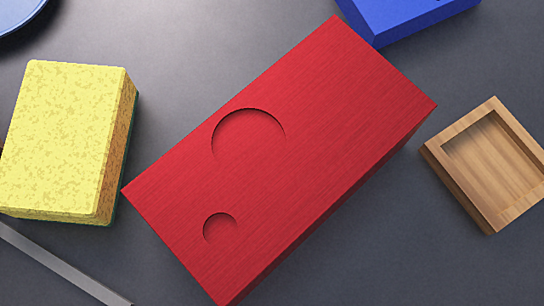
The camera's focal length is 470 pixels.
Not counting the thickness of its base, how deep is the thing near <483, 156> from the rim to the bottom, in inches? 0.3 in
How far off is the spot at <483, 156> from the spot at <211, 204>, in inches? 8.3 in
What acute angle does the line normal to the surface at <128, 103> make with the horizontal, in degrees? 0 degrees
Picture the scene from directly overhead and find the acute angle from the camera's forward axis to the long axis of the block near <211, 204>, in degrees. 46 degrees
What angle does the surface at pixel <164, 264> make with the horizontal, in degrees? 0 degrees
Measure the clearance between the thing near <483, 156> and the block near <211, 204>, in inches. 0.4 in
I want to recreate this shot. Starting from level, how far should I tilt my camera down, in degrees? 72 degrees
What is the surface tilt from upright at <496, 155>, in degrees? 90 degrees
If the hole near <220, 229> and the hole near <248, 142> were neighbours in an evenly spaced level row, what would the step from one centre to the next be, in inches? 2.2 in
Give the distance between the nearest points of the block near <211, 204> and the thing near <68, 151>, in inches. 1.0 in
